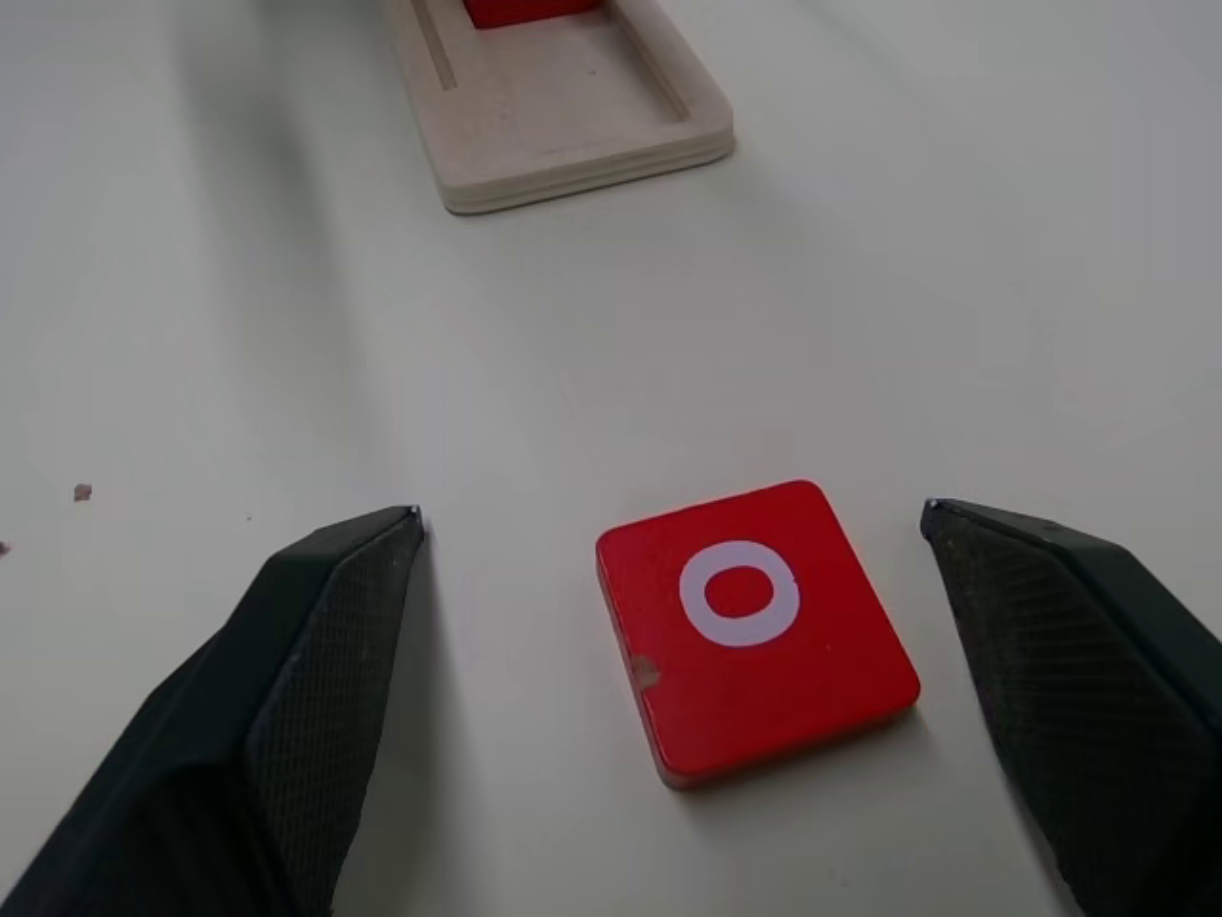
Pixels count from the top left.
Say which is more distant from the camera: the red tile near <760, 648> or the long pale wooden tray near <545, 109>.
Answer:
The long pale wooden tray.
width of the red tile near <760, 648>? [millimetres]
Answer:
32 mm.
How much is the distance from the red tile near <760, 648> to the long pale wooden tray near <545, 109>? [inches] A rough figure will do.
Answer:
5 in.
